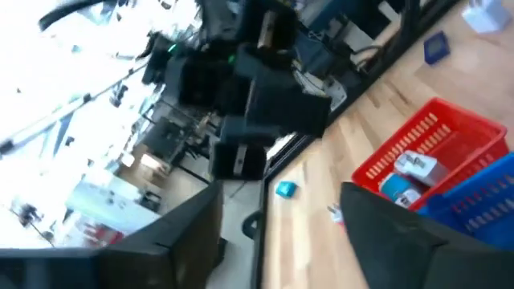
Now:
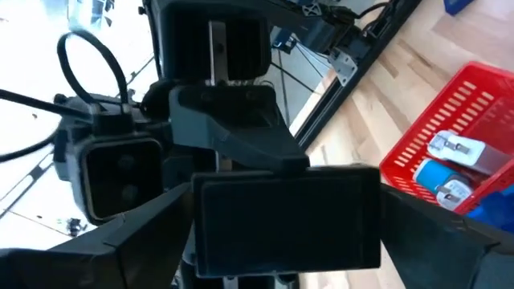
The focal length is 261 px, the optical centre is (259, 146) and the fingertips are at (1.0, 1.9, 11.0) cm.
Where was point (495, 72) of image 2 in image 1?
[453, 107]
